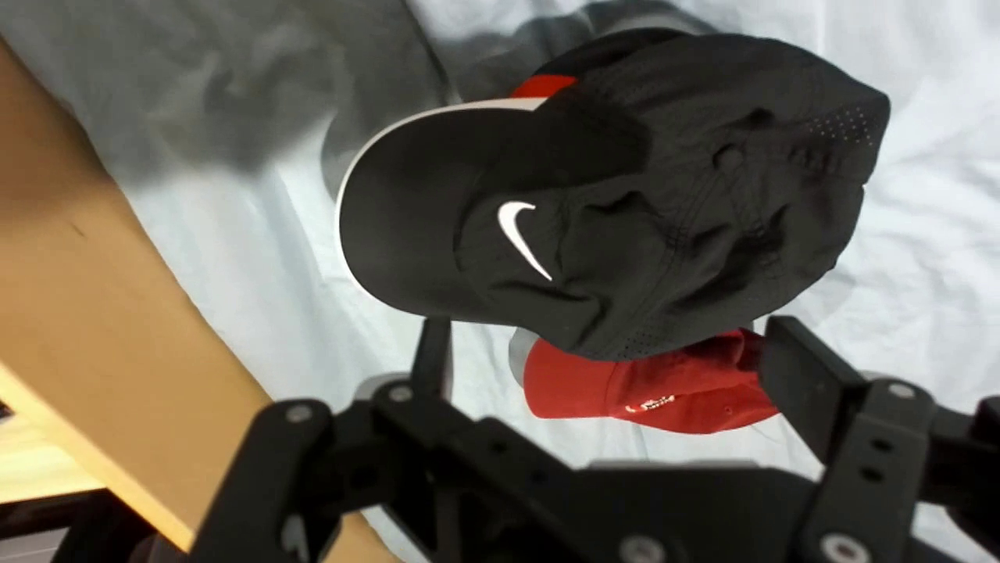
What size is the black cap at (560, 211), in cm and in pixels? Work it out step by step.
Real size ~ 28.2 cm
Opposite edges: (342, 249), (875, 158)
Size in the image = sqrt((875 - 342)**2 + (249 - 158)**2) = 541 px
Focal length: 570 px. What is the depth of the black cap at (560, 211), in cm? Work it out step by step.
Distance = focal length * real size / size in the image = 570 * 28.2 / 541 = 29.7 cm
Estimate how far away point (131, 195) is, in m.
0.380
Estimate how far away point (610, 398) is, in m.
0.471
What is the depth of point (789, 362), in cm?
14.6
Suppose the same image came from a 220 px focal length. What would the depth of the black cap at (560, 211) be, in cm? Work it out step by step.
Distance = focal length * real size / size in the image = 220 * 28.2 / 541 = 11.5 cm
